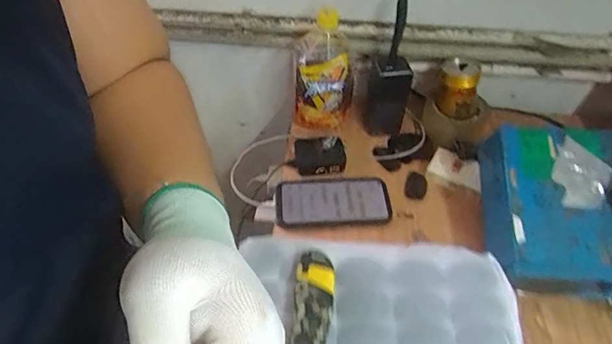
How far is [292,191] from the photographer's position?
0.662 meters

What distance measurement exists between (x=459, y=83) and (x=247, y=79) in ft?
1.203

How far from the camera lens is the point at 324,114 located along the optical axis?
0.730 meters

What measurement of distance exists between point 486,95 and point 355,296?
0.516 metres

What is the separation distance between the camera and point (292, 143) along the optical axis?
738 mm

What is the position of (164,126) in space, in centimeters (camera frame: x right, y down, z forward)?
(-10.3, -3.3, 33.2)

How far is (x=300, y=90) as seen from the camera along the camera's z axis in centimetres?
70.2

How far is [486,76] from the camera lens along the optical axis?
0.764 meters

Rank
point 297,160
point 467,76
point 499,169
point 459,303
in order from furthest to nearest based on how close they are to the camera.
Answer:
point 297,160 → point 467,76 → point 499,169 → point 459,303

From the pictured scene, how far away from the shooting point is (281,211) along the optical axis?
0.646 meters

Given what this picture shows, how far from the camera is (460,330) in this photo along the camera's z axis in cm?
44.2

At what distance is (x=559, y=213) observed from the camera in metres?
0.539

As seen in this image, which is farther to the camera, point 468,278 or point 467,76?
point 467,76

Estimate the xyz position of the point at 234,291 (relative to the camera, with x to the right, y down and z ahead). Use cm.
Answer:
(-3.5, 5.8, 21.9)

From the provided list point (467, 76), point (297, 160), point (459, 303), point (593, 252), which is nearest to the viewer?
point (459, 303)

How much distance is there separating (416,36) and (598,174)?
0.329 meters

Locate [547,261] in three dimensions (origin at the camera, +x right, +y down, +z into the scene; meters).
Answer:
(0.273, 0.102, 0.513)

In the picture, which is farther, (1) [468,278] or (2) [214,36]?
(2) [214,36]

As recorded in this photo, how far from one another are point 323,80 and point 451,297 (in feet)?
1.200

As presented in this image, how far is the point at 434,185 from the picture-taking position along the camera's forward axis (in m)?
0.706

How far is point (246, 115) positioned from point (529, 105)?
1.704ft

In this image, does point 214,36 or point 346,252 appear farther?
point 214,36

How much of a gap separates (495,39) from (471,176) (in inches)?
8.37
